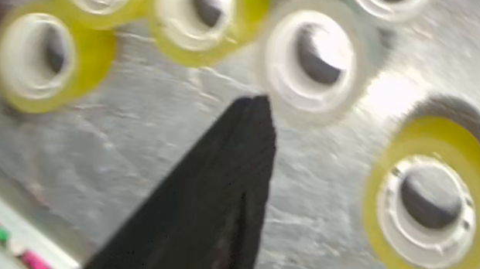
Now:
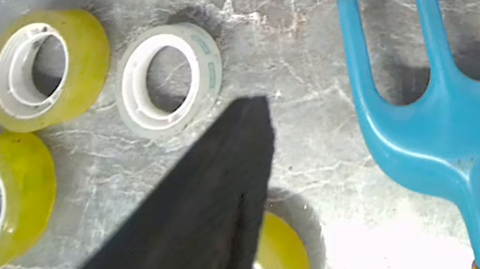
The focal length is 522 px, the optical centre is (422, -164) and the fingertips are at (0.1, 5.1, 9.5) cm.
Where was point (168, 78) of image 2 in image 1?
out of view
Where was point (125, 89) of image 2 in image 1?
out of view
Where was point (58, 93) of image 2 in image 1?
out of view
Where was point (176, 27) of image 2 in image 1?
out of view
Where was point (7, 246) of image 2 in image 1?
[221, 51]
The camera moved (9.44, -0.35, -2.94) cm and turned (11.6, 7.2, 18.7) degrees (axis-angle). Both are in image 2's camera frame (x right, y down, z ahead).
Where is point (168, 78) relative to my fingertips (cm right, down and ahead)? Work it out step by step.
In image 1: out of view, so can't triangulate
Depth by eye ≈ 22.9 cm
Right of the camera ≈ -11.2 cm
Down from the camera ≈ 9.9 cm
Offset = (right, down, depth) - fingertips = (-11.2, 9.9, 22.9) - (0.1, 5.1, 9.5) = (-11.3, 4.8, 13.4) cm
Would the fingertips close on that exact spot? no
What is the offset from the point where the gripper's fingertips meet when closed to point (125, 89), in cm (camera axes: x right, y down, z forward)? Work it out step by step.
In image 1: out of view, so can't triangulate
Depth by eye ≈ 22.0 cm
Right of the camera ≈ -12.6 cm
Down from the camera ≈ 10.0 cm
Offset = (right, down, depth) - fingertips = (-12.6, 10.0, 22.0) - (0.1, 5.1, 9.5) = (-12.7, 4.9, 12.5) cm
Would the fingertips close on that exact spot? no
